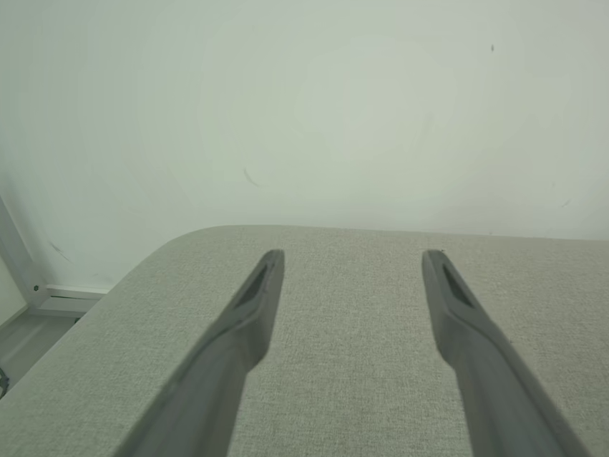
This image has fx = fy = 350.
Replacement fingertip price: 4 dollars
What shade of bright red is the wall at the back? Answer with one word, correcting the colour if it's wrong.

White

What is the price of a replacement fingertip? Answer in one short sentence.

A replacement fingertip costs 4 dollars.

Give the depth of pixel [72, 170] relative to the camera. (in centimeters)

70.7

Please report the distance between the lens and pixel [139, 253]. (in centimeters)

76.7

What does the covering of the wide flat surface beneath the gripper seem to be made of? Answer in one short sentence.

It seems to be made of woven fabric.

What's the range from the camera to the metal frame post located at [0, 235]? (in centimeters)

72.8

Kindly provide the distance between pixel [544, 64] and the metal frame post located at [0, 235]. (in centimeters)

101.2

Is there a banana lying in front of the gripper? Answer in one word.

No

